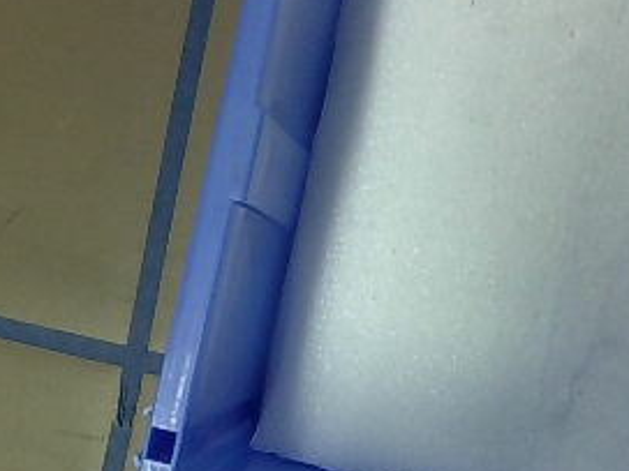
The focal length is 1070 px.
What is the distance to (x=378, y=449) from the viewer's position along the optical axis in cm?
43.0

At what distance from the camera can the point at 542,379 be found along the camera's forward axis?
0.43 meters

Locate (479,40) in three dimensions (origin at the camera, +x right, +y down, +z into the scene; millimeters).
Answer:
(64, -75, 439)

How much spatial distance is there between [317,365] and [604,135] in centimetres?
14.2

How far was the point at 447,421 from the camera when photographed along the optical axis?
429mm

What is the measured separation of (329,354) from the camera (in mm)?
435

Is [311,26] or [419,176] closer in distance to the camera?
[311,26]

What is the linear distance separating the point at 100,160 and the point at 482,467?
21.4 centimetres

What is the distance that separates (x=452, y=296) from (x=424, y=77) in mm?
88

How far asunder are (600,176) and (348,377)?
0.12 m

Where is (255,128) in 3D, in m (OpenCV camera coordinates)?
(-0.018, -0.033, 0.336)

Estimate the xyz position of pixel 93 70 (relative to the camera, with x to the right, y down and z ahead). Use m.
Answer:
(-0.099, -0.074, 0.487)

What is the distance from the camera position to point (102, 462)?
1.558 ft

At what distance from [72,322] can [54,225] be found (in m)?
0.04

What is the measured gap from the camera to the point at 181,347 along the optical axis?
0.33 meters

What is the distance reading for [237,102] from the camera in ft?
1.10

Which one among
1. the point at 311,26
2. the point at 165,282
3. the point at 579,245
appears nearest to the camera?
the point at 311,26

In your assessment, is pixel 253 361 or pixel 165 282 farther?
pixel 165 282

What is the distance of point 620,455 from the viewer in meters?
0.42

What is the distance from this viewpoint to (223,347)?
365 millimetres

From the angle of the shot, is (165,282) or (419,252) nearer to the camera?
(419,252)

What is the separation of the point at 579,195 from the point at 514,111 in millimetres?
41

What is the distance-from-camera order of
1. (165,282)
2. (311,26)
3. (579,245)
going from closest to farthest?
(311,26)
(579,245)
(165,282)
